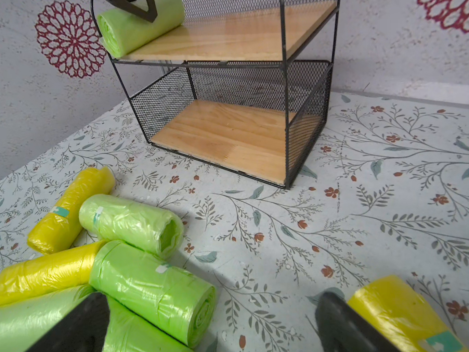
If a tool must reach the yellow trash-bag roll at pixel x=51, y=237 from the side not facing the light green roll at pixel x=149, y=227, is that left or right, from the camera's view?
left
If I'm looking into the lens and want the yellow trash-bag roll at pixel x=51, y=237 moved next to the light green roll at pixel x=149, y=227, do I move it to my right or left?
left
